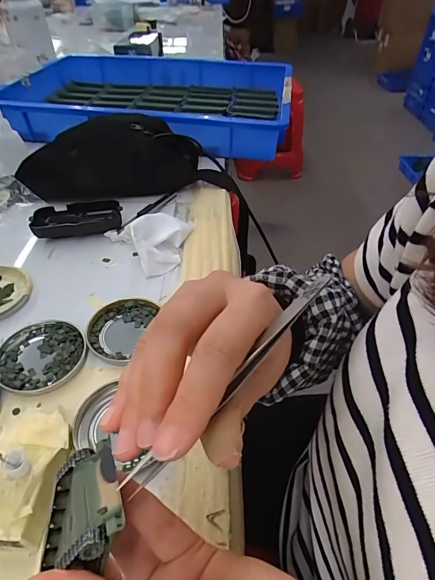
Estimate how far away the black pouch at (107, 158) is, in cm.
54.5
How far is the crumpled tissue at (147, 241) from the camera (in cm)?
45.8
